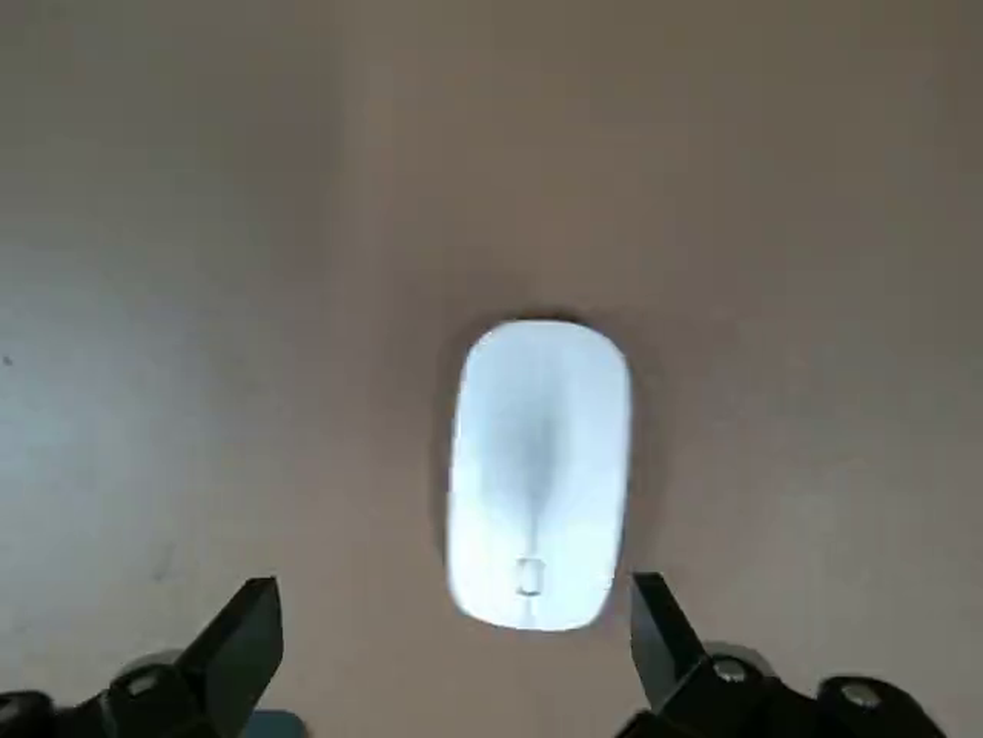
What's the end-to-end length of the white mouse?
11.5 centimeters.

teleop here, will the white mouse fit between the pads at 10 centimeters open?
Yep.

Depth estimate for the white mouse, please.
21.1 centimeters.

